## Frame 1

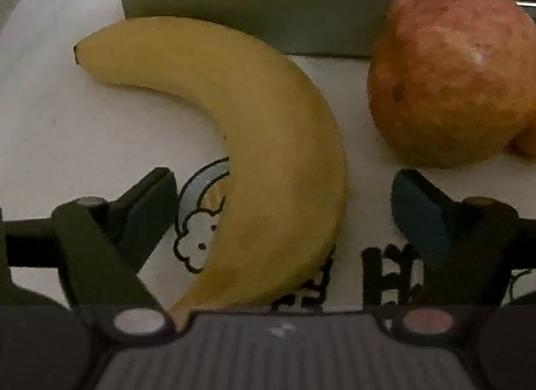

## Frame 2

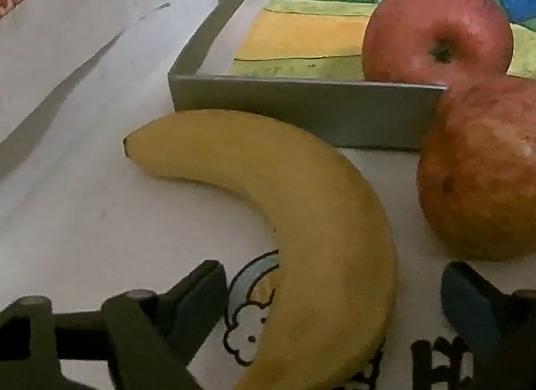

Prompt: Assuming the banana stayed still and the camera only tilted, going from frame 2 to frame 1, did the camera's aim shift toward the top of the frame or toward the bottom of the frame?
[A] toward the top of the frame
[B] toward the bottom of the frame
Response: B

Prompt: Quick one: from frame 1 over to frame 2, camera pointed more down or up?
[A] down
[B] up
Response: B

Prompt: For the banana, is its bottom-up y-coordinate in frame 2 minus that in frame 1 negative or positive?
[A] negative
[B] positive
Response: A

